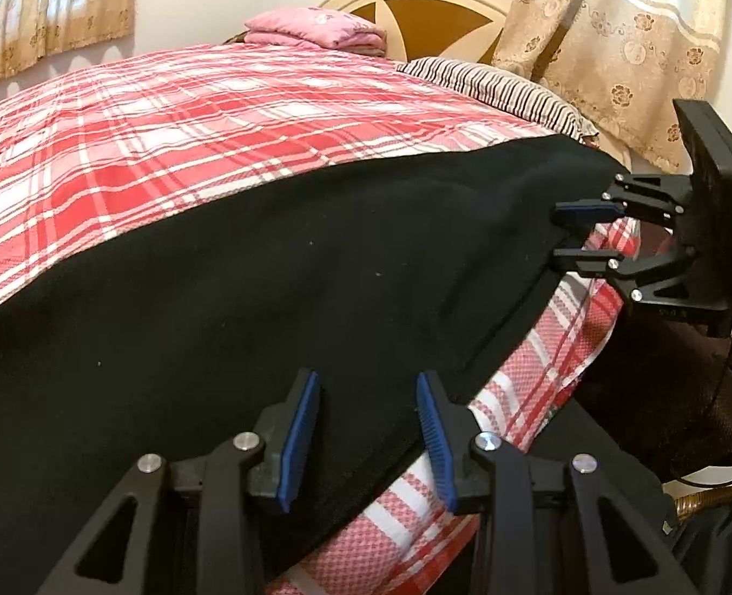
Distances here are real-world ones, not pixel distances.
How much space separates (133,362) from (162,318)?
0.068 ft

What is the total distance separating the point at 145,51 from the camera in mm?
1213

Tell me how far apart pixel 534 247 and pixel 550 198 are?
0.067 m

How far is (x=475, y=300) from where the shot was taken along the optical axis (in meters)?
0.157

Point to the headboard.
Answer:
(429, 6)

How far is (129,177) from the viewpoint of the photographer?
17.1cm

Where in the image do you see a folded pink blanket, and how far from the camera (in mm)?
(316,31), 918 mm

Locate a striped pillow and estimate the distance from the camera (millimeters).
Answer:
[489, 86], 729 millimeters

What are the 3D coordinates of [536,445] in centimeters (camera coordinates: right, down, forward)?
(10.9, 9.5, 17.7)

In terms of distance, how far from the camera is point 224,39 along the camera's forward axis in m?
1.513

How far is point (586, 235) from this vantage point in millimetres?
216

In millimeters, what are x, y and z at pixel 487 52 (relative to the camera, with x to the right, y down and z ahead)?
(444, -891, 909)

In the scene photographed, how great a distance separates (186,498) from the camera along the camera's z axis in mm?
61

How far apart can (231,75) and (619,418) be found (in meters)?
0.703

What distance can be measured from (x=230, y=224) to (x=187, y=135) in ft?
0.540

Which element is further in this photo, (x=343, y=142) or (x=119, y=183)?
(x=343, y=142)

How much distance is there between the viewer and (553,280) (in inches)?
7.29

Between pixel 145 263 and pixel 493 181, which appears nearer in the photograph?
pixel 145 263

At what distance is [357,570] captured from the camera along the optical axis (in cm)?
8.3
